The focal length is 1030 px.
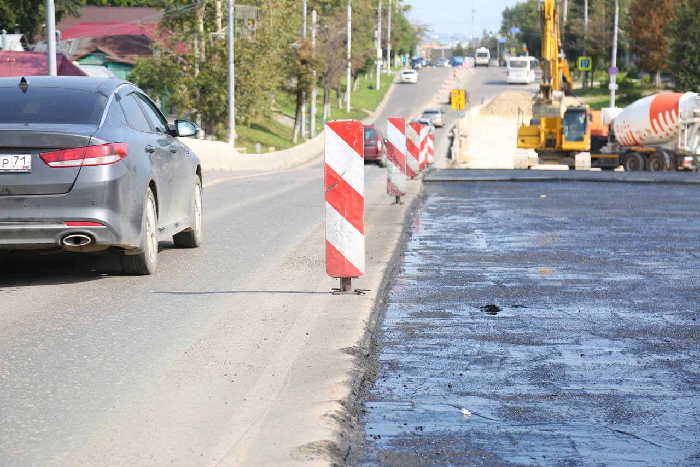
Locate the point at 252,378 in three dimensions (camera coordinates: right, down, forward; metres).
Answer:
(-0.53, 0.79, 5.66)

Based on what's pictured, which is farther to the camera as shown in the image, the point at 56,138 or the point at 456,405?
the point at 56,138

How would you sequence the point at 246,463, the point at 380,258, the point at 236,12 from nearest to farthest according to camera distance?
the point at 246,463, the point at 380,258, the point at 236,12

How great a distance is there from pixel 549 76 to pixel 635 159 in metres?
5.55

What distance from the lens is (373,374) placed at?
589 cm

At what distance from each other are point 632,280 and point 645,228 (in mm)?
4609

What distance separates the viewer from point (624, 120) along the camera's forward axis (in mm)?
39375

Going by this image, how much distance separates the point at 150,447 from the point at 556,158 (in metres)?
37.7

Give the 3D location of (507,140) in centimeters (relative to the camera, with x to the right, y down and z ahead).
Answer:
(980, -574, 6425)

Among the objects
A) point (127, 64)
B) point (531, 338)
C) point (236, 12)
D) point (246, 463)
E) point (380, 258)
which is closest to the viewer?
point (246, 463)

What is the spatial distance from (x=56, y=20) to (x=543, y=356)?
224 feet

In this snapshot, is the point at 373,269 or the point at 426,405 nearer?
the point at 426,405

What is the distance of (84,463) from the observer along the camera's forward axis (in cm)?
426

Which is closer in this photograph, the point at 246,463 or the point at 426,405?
the point at 246,463

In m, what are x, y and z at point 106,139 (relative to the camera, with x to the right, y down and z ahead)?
(-2.01, -0.77, 8.56)

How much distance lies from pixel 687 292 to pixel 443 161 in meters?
44.7

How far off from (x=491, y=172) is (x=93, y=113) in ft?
70.9

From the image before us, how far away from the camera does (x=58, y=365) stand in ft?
19.7

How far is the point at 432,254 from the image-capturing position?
11148mm

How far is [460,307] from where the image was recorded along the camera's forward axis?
801 centimetres

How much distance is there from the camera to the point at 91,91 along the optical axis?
9.19 metres

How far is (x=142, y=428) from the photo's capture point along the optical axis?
15.5 ft

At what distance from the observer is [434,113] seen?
75.2 meters
